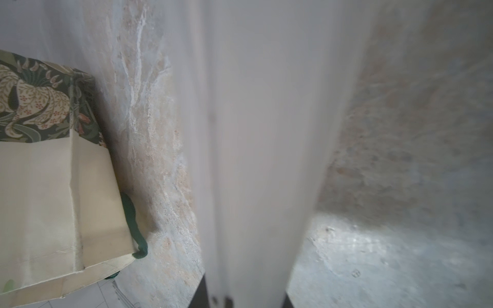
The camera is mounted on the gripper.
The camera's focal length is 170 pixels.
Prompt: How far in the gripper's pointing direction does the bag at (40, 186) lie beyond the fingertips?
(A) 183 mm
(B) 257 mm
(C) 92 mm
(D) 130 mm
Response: (C)

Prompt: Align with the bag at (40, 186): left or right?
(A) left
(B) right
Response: (A)

